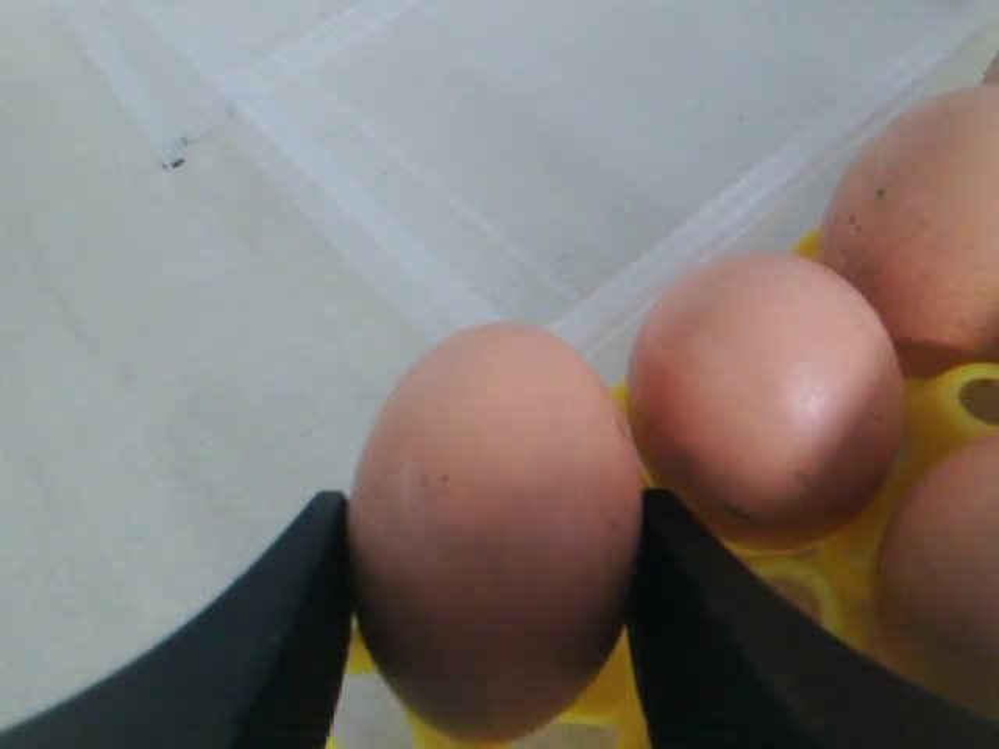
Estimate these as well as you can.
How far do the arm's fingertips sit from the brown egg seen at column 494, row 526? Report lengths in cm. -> 3.3 cm
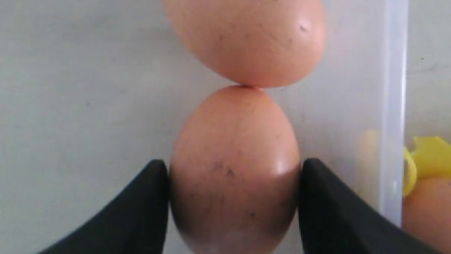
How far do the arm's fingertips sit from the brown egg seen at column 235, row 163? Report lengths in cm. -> 2.6 cm
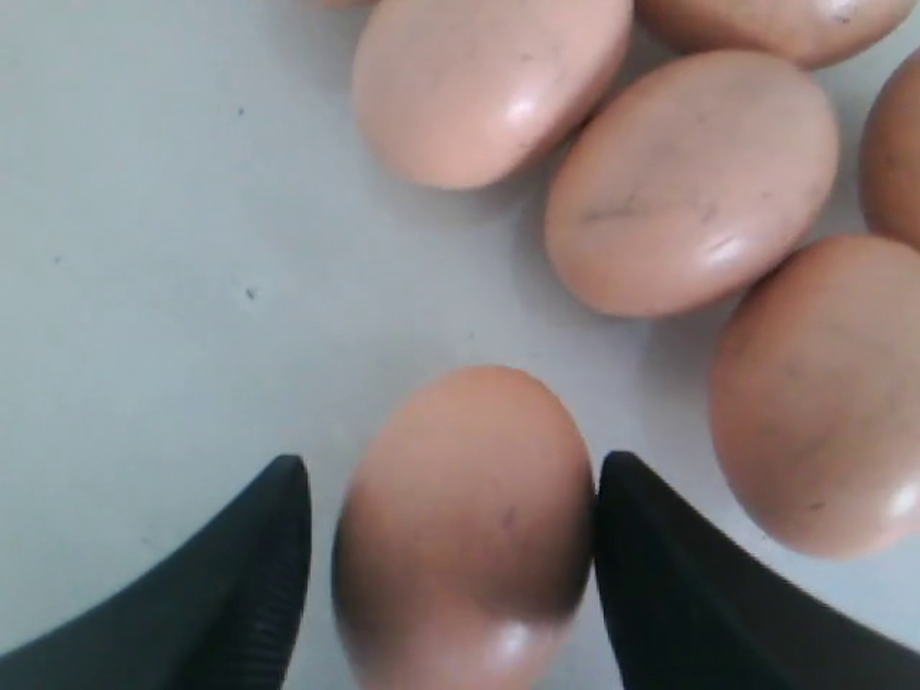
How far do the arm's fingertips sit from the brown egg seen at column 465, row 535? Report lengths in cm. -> 2.4 cm
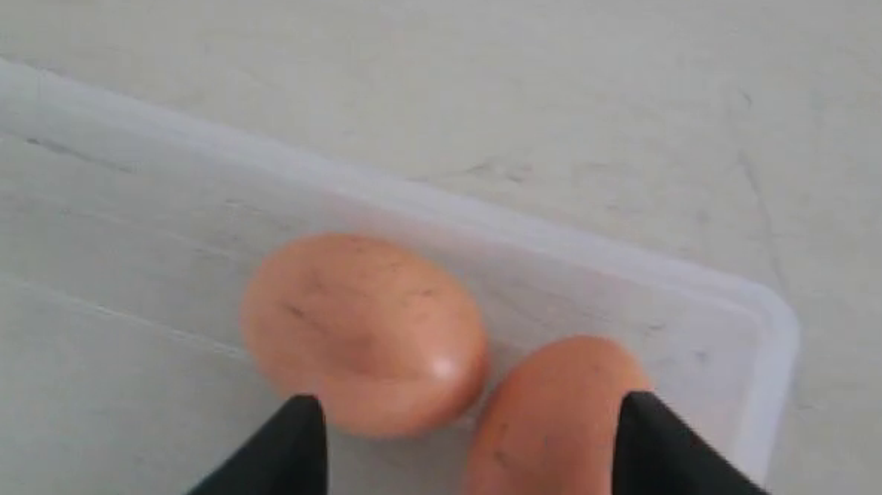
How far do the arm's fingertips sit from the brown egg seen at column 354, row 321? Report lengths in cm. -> 4.7 cm
